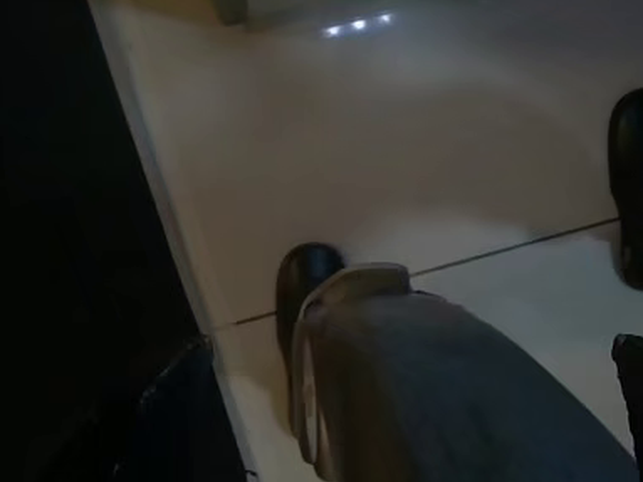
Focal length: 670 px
Depth to pixel 600,262, please. Measure in cm. Digits only.
62.5
Find the distance between pixel 449,331 and the camera. Measure in cm. Digits only.
20.3
What's the distance to pixel 430,313 from the camera position? Measure in cm. Digits only.
23.1
what is distance between pixel 449,331 and pixel 430,313
Measure in cm. Digits only.
2.8
If I'm looking through this camera, how far away is pixel 355,42? Measure in cm. Digits only.
58.2
Depth reading at pixel 588,182? Measure in cm. Digits only.
61.4
I'd like to know the distance between pixel 355,42 and pixel 410,212. Measure in cm. Digits only.
15.3
